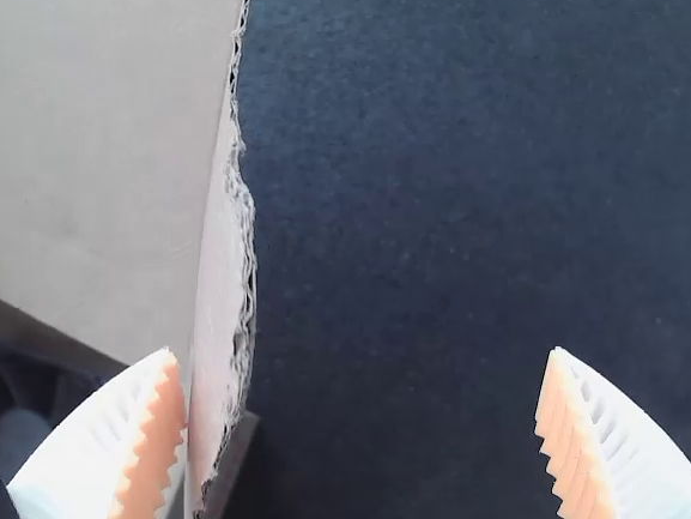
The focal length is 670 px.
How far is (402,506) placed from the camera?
26.3 cm

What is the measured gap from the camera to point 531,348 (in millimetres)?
282

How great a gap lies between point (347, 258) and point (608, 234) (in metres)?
0.126

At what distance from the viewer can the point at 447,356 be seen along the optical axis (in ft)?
0.927

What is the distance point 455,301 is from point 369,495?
3.69 inches

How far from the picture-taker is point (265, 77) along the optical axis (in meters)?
0.332

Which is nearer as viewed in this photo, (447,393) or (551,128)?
(447,393)

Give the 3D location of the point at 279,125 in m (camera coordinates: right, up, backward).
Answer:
(-0.033, 0.067, -0.322)

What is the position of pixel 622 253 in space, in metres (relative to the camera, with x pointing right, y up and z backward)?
(0.133, 0.003, -0.293)

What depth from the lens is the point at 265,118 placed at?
0.324 meters

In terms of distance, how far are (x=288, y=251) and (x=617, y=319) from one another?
0.157m

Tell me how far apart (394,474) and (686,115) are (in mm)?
247

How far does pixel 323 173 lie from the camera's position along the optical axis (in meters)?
0.312

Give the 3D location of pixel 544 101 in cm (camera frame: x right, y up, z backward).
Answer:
(10.3, 8.2, -32.1)

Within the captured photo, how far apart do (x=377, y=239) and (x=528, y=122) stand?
99 millimetres

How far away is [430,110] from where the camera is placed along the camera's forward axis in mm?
321

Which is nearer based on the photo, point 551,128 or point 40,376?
point 40,376

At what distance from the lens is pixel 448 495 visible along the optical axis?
10.37 inches

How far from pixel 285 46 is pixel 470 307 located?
0.168 metres

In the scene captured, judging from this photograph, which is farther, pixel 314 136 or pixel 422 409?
pixel 314 136

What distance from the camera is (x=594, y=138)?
31.3 centimetres
